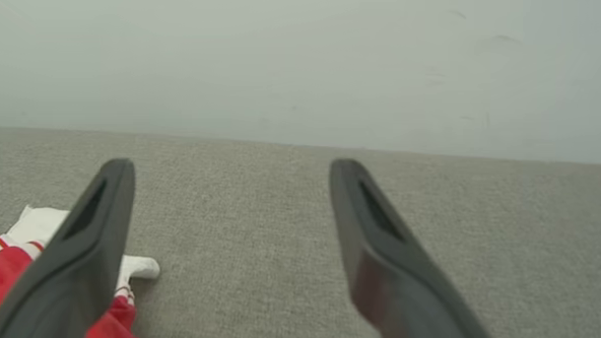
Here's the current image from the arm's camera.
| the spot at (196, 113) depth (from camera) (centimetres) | 65 |
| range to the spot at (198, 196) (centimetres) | 39 |
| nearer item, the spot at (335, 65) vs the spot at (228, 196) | spot at (228, 196) |
